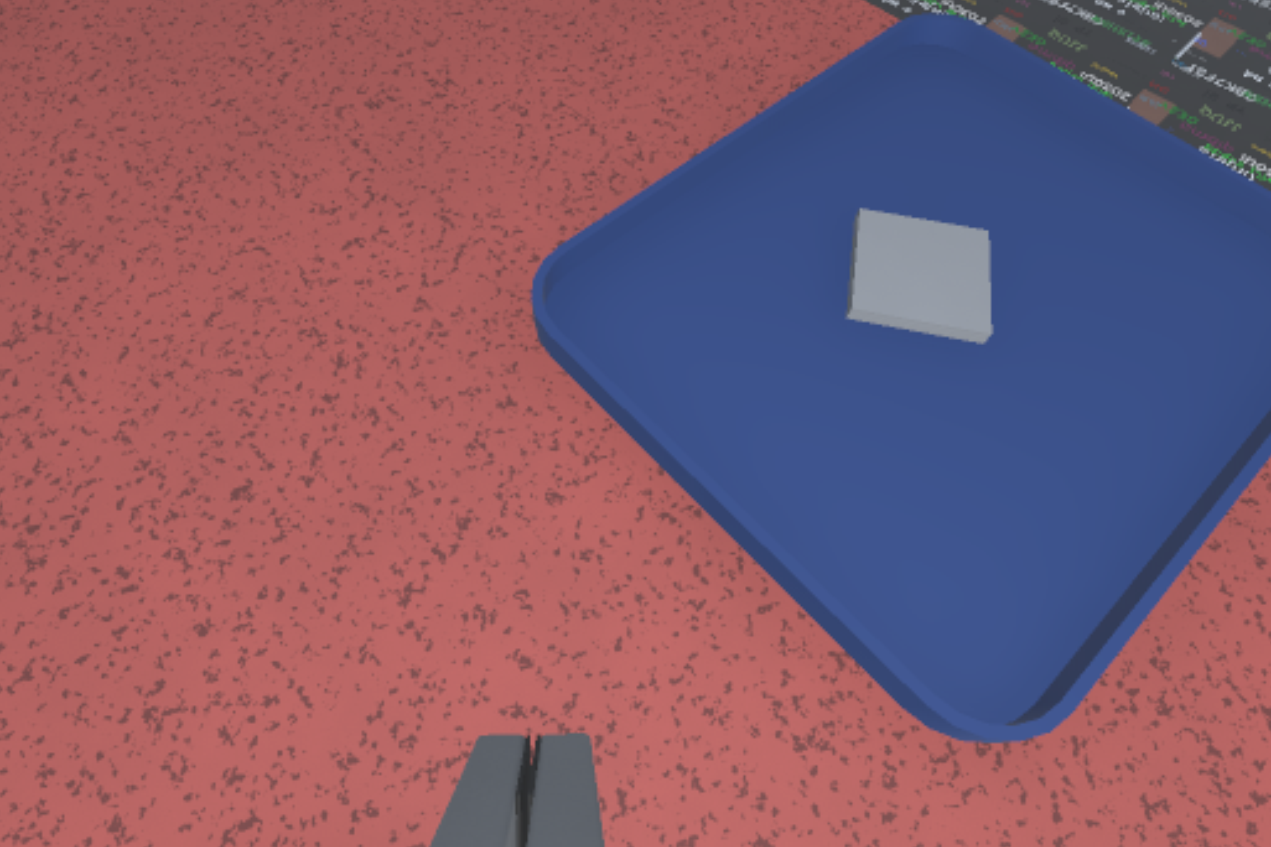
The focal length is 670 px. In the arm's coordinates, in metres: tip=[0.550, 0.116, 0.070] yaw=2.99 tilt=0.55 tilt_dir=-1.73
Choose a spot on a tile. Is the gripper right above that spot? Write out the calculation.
Tile: at (920, 276)
Going straight down, the gripper lands at: (562, 769)
Error right in the image ≈ 0.159 m
Error up in the image ≈ 0.198 m
Image right, in the arm's axes = (cos(yaw), sin(yaw)) = (cos(2.99), sin(2.99)) = (-0.989, 0.151)
Image up, in the arm's axes = (-sin(yaw), cos(yaw)) = (-0.151, -0.989)
Move = error right · image right + error up · image up = 0.159 · (-0.989, 0.151) + 0.198 · (-0.151, -0.989) = (-0.187, -0.172) m
Target = tip + move = (0.550, 0.116) + (-0.187, -0.172) = (0.363, -0.056) m
Distance to move = √((-0.187)² + (-0.172)²) = 0.254 m
Lined up (within 0.02 m)? 0.254 ≥ 0.02, so no
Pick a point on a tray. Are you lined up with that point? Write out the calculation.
Tray: at (950, 444)
Going straight down, the gripper lands at: (562, 769)
Error right in the image ≈ 0.157 m
Error up in the image ≈ 0.118 m
Image right, in the arm's axes = (cos(yaw), sin(yaw)) = (cos(2.99), sin(2.99)) = (-0.989, 0.151)
Image up, in the arm's axes = (-sin(yaw), cos(yaw)) = (-0.151, -0.989)
Move = error right · image right + error up · image up = 0.157 · (-0.989, 0.151) + 0.118 · (-0.151, -0.989) = (-0.173, -0.093) m
Target = tip + move = (0.550, 0.116) + (-0.173, -0.093) = (0.377, 0.023) m
Distance to move = √((-0.173)² + (-0.093)²) = 0.196 m
Lined up (within 0.02 m)? 0.196 ≥ 0.02, so no
